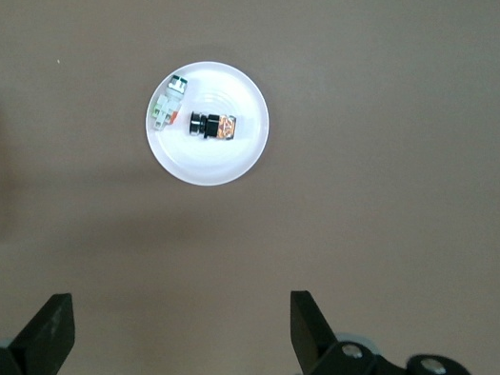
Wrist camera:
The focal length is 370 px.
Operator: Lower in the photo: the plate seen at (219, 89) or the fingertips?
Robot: the fingertips
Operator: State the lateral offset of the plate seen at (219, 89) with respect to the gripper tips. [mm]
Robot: right 35 mm
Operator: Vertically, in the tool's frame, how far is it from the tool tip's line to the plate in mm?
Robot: up 127 mm
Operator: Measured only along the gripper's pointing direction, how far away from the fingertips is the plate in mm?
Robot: 411 mm
